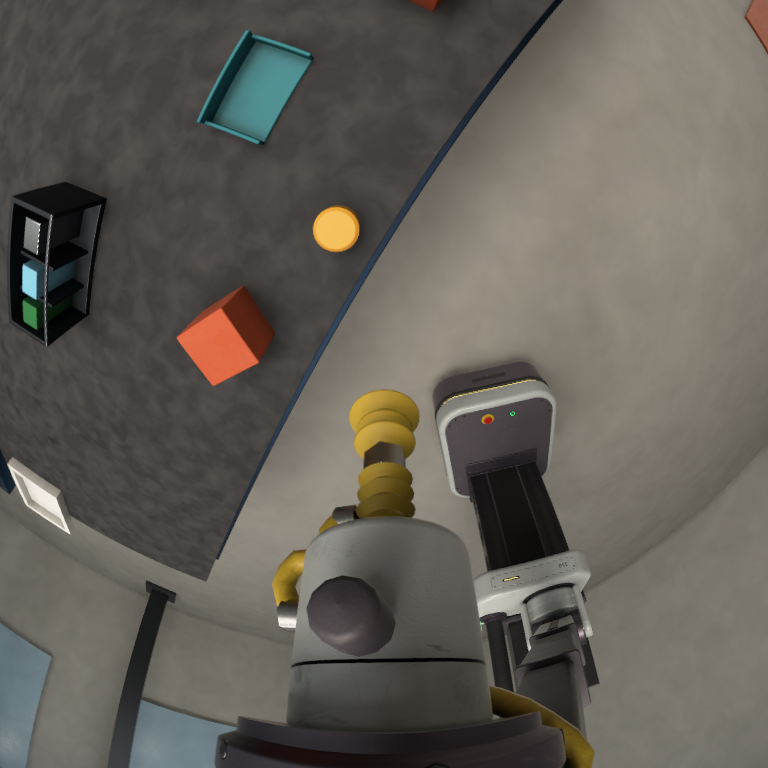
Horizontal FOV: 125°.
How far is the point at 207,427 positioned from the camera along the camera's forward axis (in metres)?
0.560

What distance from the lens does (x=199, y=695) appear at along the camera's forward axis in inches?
111.49

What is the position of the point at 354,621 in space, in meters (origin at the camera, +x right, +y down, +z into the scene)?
(-0.004, 0.033, 0.041)

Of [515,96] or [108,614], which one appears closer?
[515,96]

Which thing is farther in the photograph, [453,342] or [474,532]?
[474,532]

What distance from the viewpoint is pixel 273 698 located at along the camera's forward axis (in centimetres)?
331.2

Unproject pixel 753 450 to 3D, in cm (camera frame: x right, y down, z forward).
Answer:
(349.3, 62.9, 195.6)

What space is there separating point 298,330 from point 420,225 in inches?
32.97

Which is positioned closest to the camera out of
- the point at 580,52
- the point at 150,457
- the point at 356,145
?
the point at 356,145

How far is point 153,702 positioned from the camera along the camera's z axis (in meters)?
2.400

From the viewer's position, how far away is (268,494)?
1921 mm

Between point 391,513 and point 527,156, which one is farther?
point 527,156

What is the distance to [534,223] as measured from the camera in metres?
1.093

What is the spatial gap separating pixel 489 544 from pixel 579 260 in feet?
3.694

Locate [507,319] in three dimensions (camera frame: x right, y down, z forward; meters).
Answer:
(0.487, -0.254, 1.313)

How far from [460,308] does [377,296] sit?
12.45 inches

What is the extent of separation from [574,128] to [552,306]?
2.325 feet

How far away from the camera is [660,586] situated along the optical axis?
240.9 cm

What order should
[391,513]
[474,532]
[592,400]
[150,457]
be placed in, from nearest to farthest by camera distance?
1. [391,513]
2. [150,457]
3. [592,400]
4. [474,532]

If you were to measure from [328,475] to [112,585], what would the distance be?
14.422ft

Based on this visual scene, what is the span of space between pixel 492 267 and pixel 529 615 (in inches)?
45.33

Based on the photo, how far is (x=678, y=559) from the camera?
238.3cm

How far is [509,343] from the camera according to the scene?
4.508 ft
